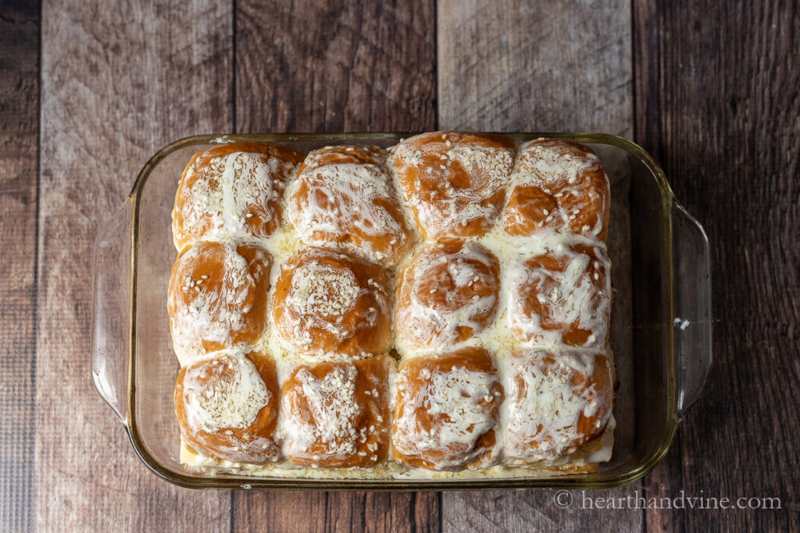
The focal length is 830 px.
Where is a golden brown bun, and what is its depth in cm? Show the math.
Position in the image: (233, 190)
Endpoints: (172, 225), (300, 155)
Apparent size = √((300 − 172)² + (225 − 155)²) = 146 px
Actual size ≈ 8.6 cm
Depth = focal length × actual size ÷ apparent size = 830 × 8.6 ÷ 146 = 48.9 cm
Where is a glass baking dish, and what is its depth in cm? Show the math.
Position in the image: (638, 320)
Endpoints: (96, 320), (710, 320)
Apparent size = 710 − 96 = 614 px
Actual size ≈ 38.5 cm
Depth = focal length × actual size ÷ apparent size = 830 × 38.5 ÷ 614 = 52.0 cm
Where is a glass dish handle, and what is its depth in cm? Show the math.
Position in the image: (112, 312)
Endpoints: (123, 423), (129, 199)
Apparent size = √((129 − 123)² + (423 − 199)²) = 224 px
Actual size ≈ 14.0 cm
Depth = focal length × actual size ÷ apparent size = 830 × 14.0 ÷ 224 = 51.9 cm
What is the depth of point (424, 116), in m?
0.58
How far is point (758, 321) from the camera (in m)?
0.57
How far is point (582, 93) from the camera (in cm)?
58.3
